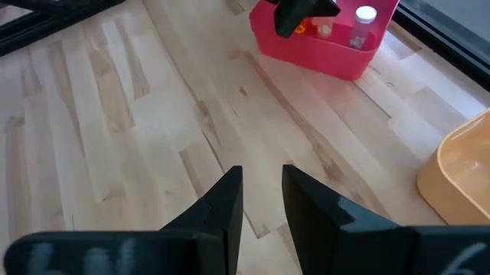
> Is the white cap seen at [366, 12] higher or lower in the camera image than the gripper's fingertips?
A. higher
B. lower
A.
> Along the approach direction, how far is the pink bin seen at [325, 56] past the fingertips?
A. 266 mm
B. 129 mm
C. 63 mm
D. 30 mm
A.
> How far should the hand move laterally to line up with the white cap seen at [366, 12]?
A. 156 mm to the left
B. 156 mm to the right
B.
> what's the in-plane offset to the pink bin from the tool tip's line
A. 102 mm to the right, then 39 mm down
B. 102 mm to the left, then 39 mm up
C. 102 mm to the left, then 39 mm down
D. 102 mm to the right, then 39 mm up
D.
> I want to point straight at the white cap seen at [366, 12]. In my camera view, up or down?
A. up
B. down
A.
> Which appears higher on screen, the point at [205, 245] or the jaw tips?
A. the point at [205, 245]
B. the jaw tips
B.
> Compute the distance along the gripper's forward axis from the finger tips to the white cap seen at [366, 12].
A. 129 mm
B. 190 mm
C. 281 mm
C.
